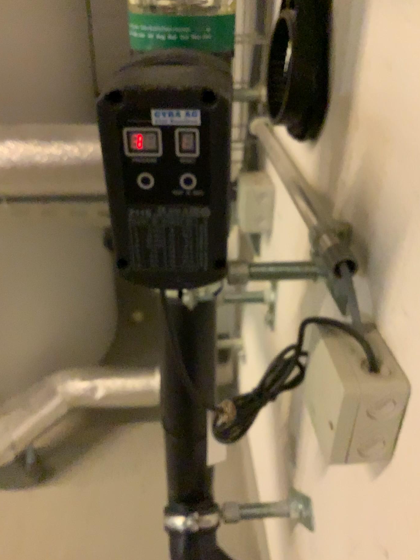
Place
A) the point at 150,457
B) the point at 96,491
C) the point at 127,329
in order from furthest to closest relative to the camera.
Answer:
1. the point at 127,329
2. the point at 150,457
3. the point at 96,491

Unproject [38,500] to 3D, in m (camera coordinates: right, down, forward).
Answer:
(-0.39, 0.50, 1.15)

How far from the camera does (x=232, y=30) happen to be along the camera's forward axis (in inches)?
15.0

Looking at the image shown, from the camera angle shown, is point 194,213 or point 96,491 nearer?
point 194,213

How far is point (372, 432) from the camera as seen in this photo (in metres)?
0.36

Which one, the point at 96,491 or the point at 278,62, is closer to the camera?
the point at 278,62

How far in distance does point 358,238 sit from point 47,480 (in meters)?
1.06

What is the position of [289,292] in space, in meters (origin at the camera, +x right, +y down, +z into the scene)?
(0.11, 0.02, 0.71)

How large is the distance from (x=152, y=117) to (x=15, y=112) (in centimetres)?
89

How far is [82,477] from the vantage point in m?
1.20

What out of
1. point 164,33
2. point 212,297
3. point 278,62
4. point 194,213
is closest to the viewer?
point 194,213

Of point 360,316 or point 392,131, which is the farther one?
point 360,316

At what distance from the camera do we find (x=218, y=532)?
112 cm

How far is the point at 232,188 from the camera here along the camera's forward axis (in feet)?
1.00

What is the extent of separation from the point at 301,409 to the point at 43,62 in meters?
0.90

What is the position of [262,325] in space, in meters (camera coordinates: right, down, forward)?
(0.10, 0.09, 0.95)

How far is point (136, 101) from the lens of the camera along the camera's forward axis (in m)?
0.27

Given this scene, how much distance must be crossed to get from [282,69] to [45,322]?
3.18 ft

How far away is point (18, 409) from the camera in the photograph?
3.75 ft

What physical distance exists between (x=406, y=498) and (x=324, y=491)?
22 cm

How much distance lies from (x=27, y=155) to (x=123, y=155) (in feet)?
1.74

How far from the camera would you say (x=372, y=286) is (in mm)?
404

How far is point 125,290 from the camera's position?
5.38 ft
